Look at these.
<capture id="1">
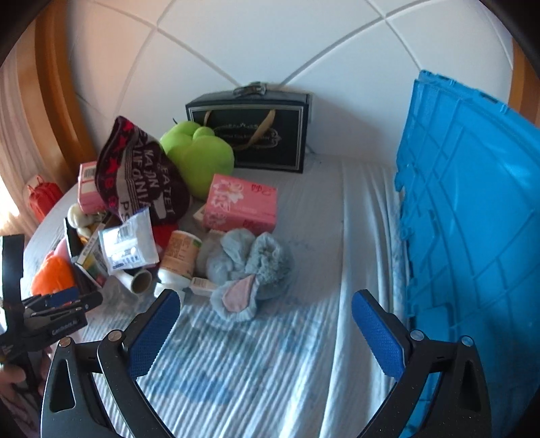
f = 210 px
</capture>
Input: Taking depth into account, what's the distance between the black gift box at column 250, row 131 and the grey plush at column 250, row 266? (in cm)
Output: Looks like 31.3 centimeters.
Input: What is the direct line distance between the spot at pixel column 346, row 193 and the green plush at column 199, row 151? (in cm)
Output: ~31.1 centimeters
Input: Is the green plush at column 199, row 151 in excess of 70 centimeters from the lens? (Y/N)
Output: N
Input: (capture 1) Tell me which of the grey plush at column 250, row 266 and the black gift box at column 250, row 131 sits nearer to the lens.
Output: The grey plush is in front.
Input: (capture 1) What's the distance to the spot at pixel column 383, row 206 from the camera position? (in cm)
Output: Its depth is about 39.3 centimeters.
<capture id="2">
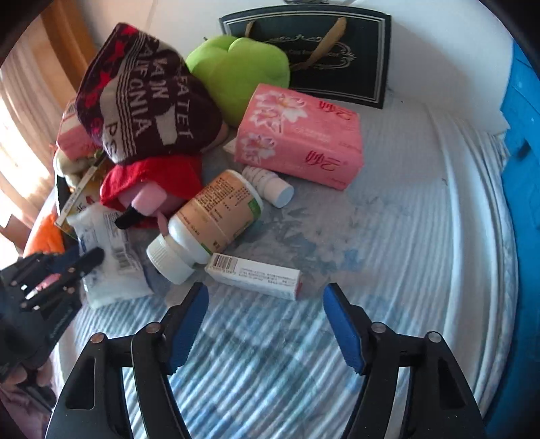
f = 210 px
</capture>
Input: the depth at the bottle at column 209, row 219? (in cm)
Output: It's roughly 15.6 centimeters from the lens.
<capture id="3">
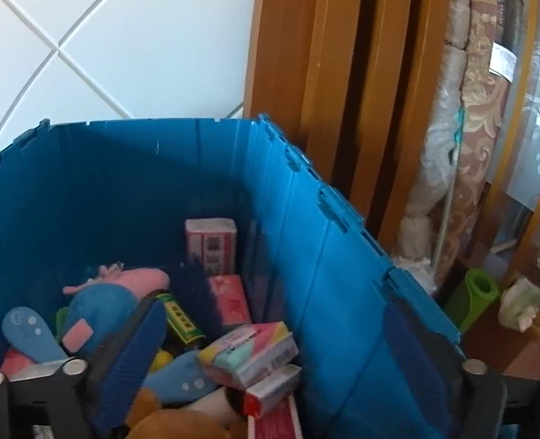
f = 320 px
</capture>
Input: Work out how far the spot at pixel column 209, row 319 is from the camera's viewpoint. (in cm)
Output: The spot at pixel column 209, row 319 sits about 41.3 centimeters away.
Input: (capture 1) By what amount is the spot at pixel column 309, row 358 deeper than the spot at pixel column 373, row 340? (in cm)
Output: Roughly 14.8 centimeters farther from the camera.
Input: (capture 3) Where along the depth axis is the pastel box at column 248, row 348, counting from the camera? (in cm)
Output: Approximately 27.5 centimeters.
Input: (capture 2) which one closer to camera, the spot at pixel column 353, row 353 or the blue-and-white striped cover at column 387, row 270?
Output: The spot at pixel column 353, row 353 is nearer.
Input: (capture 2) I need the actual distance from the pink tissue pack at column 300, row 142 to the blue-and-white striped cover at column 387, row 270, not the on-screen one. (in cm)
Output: I get 13.3 centimeters.
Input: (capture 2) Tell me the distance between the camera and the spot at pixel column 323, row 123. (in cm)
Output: Its depth is about 16.9 centimeters.
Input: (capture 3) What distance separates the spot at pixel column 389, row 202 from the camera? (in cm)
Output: I'd estimate 84.6 centimeters.
